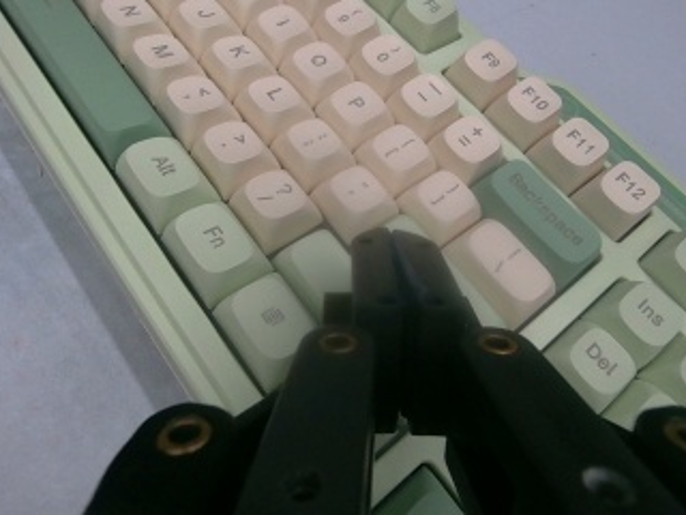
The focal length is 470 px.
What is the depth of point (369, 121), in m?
0.132
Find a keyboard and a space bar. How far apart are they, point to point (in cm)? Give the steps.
Keyboard: pixel (251, 127), depth ≈ 12.9 cm
Space bar: pixel (97, 89), depth ≈ 12.1 cm
Offset in the image plane ≈ 3.9 cm
Depth offset = 12.9 - 12.1 = 0.8 cm
Straight-line distance = sqrt(offset in the image plane^2 + depth offset^2) = sqrt(3.9^2 + 0.8^2) = 4.0 cm
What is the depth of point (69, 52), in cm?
12.5
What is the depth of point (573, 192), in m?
0.136
